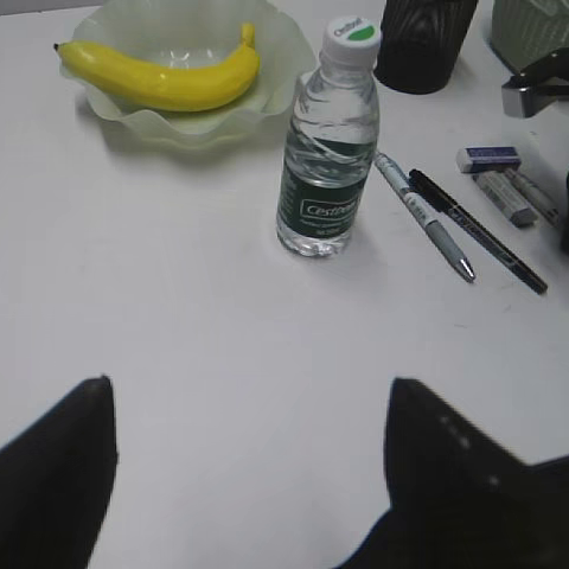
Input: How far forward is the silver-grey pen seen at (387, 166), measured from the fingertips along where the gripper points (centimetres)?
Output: 39.2 cm forward.
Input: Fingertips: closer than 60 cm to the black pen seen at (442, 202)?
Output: Yes.
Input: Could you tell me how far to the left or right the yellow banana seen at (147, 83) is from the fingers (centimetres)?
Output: From here, 8.1 cm left.
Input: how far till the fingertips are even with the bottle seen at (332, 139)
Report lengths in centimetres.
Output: It's 25.4 cm.
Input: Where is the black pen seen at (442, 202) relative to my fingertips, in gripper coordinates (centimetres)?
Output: It's 16.1 cm right, 5.0 cm down and 35.5 cm forward.
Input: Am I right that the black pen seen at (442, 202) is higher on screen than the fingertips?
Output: Yes.
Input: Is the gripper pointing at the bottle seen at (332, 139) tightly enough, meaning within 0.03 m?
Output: No.
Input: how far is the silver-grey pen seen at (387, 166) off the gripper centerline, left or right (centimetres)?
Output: From here, 12.3 cm right.
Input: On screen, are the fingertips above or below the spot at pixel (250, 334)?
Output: The fingertips appear below the spot at pixel (250, 334) in the camera image.
